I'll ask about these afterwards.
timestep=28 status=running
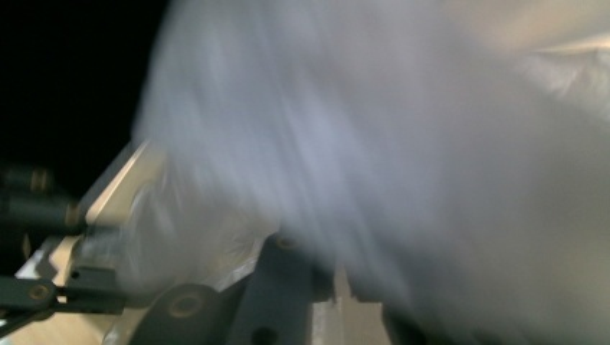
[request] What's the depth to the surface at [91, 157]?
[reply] The camera is separated from the surface at [91, 157] by 113.6 cm.
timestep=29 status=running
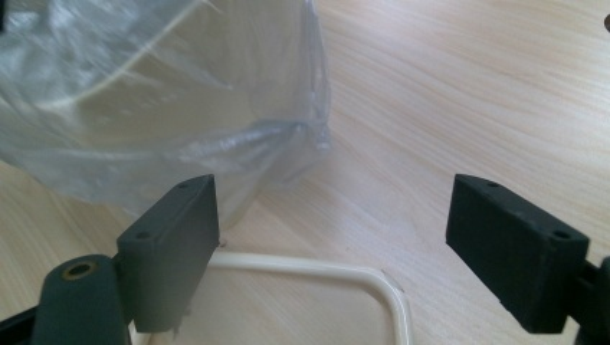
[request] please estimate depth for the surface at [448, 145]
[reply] The distance between the lens and the surface at [448, 145] is 23.4 cm.
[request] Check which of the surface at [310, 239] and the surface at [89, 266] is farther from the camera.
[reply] Comparing how far the surface at [310, 239] and the surface at [89, 266] are from the camera, the farther is the surface at [310, 239].
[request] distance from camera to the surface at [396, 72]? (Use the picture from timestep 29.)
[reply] The surface at [396, 72] has a depth from the camera of 27.8 cm.
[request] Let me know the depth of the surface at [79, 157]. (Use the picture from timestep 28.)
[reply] The surface at [79, 157] is at a depth of 108.9 cm.
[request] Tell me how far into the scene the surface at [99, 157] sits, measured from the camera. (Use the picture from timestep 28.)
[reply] From where the picture was taken, the surface at [99, 157] is about 117.8 cm away.
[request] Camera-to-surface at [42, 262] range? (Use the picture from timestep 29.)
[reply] Relative to the camera, the surface at [42, 262] sits at a depth of 22.6 cm.
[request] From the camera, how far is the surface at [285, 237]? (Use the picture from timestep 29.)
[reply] Seen from the camera, the surface at [285, 237] lies at a depth of 21.4 cm.
